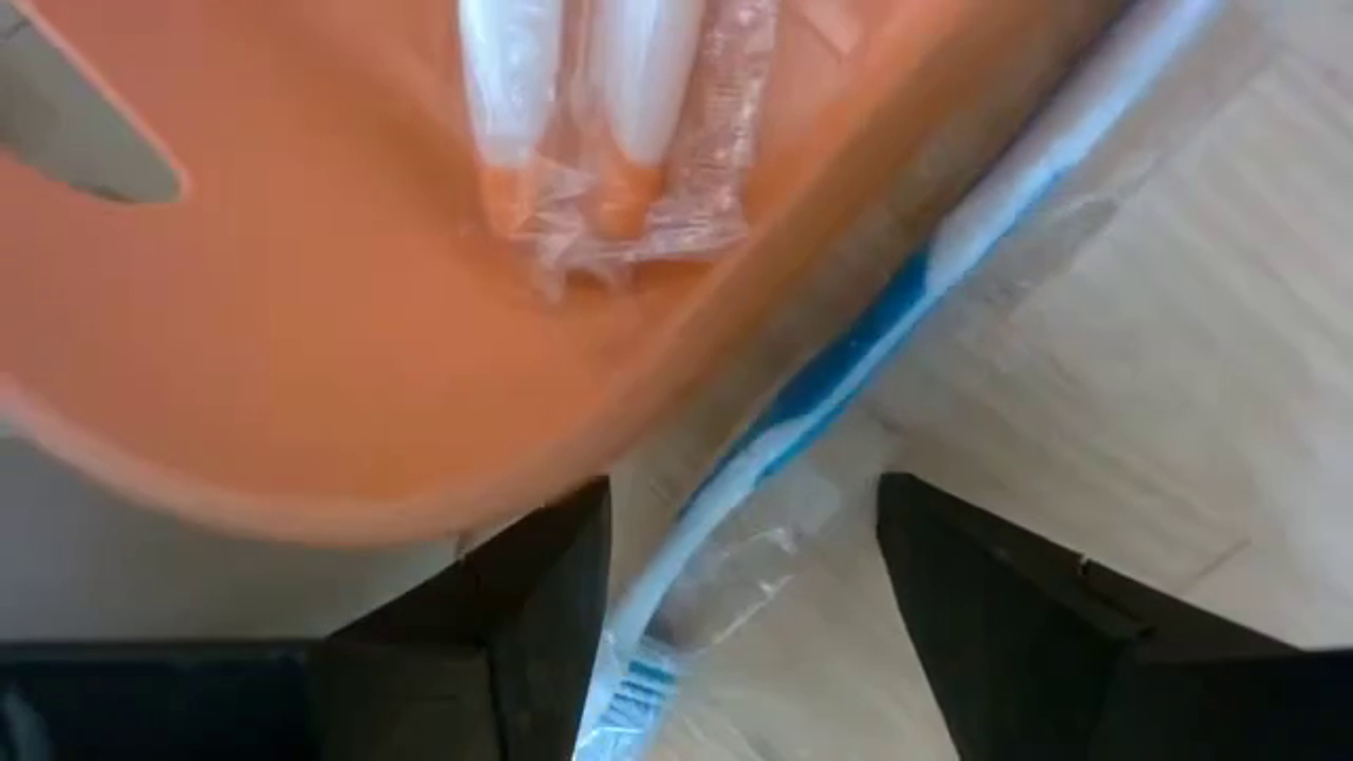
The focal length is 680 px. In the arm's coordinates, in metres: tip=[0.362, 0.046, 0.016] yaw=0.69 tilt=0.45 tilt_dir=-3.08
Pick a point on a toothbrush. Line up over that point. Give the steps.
Toothbrush: at (631, 688)
Going straight down, the gripper lands at: (756, 491)
Error right in the picture ≈ -0.023 m
Error up in the picture ≈ -0.038 m
Picture right, in the arm's axes = (cos(yaw), sin(yaw)) = (cos(0.69), sin(0.69)) = (0.771, 0.637)
Picture up, in the arm's axes = (-sin(yaw), cos(yaw)) = (-0.637, 0.771)
Move = error right × picture right + error up × picture up = -0.023 × (0.771, 0.637) + (-0.038) × (-0.637, 0.771) = (0.006, -0.044) m
Target = tip + move = (0.362, 0.046) + (0.006, -0.044) = (0.368, 0.002) m
Distance to move = √(0.006² + (-0.044)²) = 0.044 m
Lined up to begin with (within 0.02 m)? 0.044 ≥ 0.02, so no
